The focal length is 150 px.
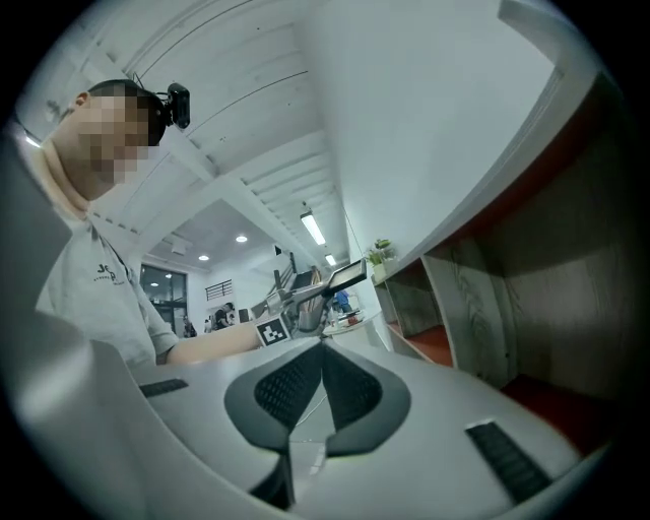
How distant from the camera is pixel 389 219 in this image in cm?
63.0

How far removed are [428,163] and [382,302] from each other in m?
0.64

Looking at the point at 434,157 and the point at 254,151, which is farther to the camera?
the point at 254,151

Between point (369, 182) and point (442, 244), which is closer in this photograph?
point (442, 244)

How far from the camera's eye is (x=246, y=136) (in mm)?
1139

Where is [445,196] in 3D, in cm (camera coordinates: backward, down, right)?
(-25.8, -12.7, 24.5)

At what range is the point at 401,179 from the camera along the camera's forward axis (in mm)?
408

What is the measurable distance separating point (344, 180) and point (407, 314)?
1269 mm

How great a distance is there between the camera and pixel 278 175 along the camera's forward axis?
67.43 inches

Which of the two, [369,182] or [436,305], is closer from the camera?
[436,305]

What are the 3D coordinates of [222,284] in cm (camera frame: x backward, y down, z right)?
(-724.8, 142.1, -553.0)

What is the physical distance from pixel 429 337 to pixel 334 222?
9.847 feet

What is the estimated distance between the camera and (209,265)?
722.7 cm

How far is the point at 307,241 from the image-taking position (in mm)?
3664

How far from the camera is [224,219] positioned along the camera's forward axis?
180.31 inches

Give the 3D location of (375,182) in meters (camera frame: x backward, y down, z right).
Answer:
(-0.628, -0.339, 0.217)

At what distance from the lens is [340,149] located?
3.297ft

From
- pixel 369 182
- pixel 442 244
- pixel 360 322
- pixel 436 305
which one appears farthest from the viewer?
pixel 360 322

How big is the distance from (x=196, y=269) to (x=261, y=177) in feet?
28.03

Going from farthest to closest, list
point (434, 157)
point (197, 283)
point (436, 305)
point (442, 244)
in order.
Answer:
1. point (197, 283)
2. point (436, 305)
3. point (434, 157)
4. point (442, 244)

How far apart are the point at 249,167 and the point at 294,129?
0.57 m

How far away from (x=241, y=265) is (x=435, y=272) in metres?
8.41

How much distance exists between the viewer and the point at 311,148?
1486 millimetres
